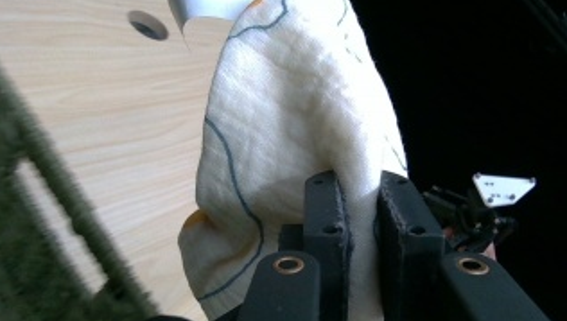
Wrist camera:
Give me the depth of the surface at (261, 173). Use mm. 112 millimeters.
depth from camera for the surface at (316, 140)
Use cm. 10.5 centimeters.
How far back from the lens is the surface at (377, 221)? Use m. 0.092 meters.
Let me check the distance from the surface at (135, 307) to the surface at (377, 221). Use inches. 5.6 inches.
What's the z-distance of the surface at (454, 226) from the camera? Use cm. 49.4 centimeters.
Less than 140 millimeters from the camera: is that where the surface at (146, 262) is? No.
